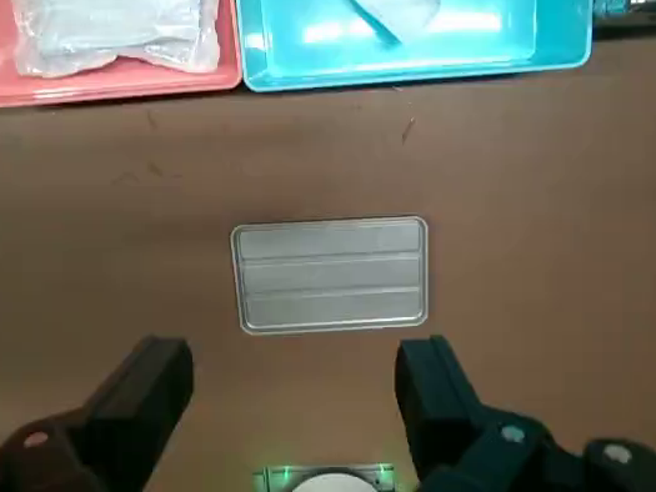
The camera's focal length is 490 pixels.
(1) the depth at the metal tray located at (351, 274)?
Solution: ~60.0 centimeters
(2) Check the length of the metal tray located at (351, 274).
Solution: ~23.6 centimeters
